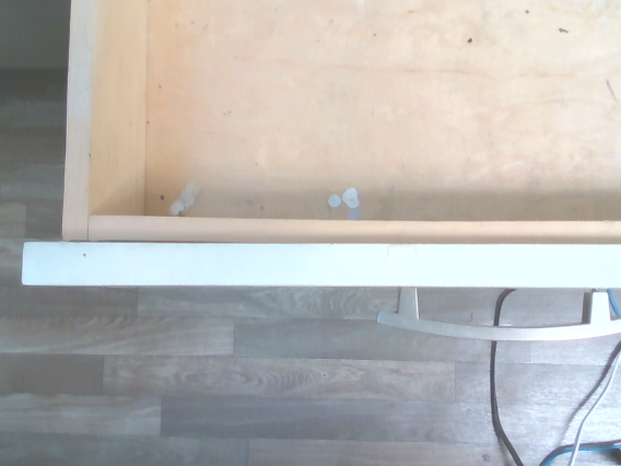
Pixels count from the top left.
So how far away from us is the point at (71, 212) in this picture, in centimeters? approximately 31.6 centimeters
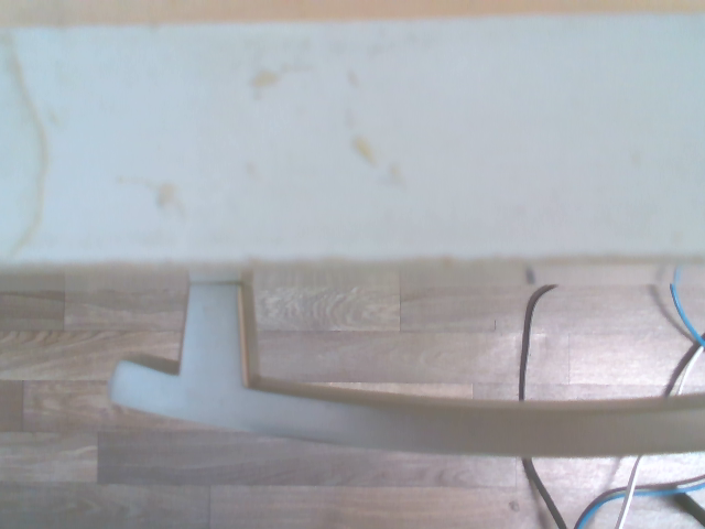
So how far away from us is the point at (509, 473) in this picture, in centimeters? approximately 85.4 centimeters
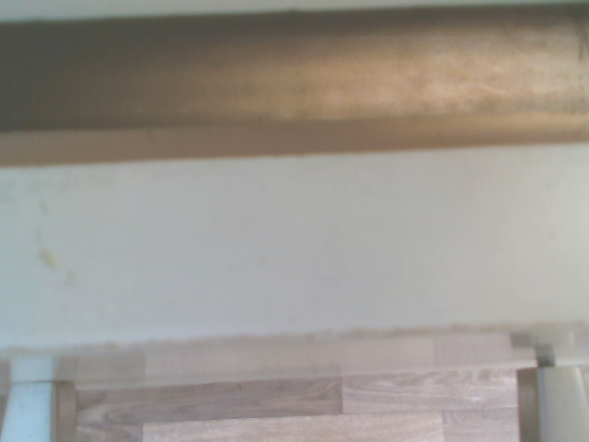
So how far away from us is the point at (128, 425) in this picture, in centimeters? approximately 83.0 centimeters
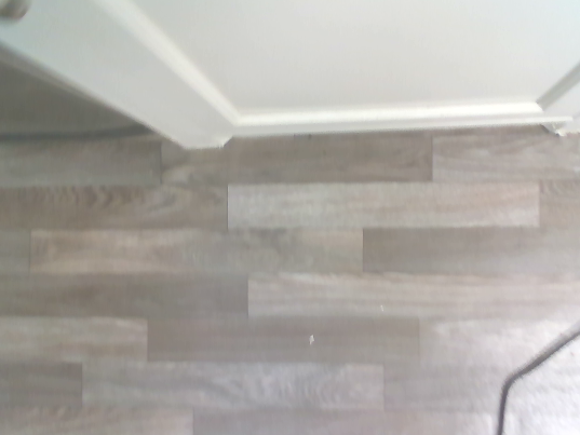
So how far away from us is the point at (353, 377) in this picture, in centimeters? approximately 93.1 centimeters
